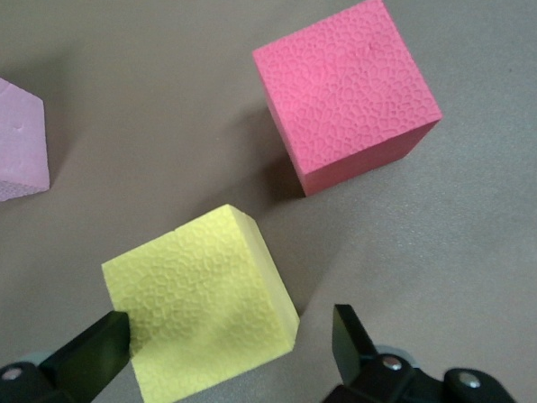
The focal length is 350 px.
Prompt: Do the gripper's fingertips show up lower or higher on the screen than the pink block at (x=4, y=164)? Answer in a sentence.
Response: The gripper's fingertips are lower in the image.

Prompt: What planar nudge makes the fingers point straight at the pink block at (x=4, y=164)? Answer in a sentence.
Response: Before approaching the pink block at (x=4, y=164), the arm must first move 127 mm left and 74 mm up.

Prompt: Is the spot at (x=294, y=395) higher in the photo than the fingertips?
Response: No.

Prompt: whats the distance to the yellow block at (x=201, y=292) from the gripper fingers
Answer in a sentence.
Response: The gap from the gripper tips to the yellow block at (x=201, y=292) is around 36 mm.

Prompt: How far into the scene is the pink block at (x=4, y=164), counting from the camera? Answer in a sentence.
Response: Seen from the camera, the pink block at (x=4, y=164) lies at a depth of 192 mm.

